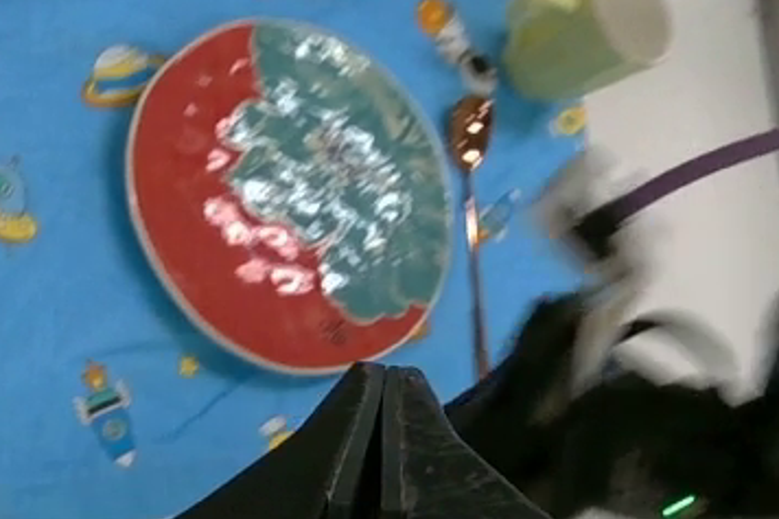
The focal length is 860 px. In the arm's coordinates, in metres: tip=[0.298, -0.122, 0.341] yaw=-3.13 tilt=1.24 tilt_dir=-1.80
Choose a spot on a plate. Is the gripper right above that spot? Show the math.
Plate: at (289, 198)
Where the gripper would land: (14, 472)
Offset right in the picture: about 0.134 m
Offset up in the picture: about 0.165 m
Picture right, in the arm's axes = (cos(yaw), sin(yaw)) = (cos(-3.13), sin(-3.13)) = (-1.000, -0.012)
Picture up, in the arm's axes = (-sin(yaw), cos(yaw)) = (0.012, -1.000)
Move = offset right * picture right + offset up * picture up = 0.134 * (-1.000, -0.012) + 0.165 * (0.012, -1.000) = (-0.132, -0.167) m
Goal = tip + move = (0.298, -0.122) + (-0.132, -0.167) = (0.166, -0.289) m
Length of the move = sqrt((-0.132)^2 + (-0.167)^2) = 0.213 m
Lined up (within 0.02 m)? 0.213 >= 0.02, so no
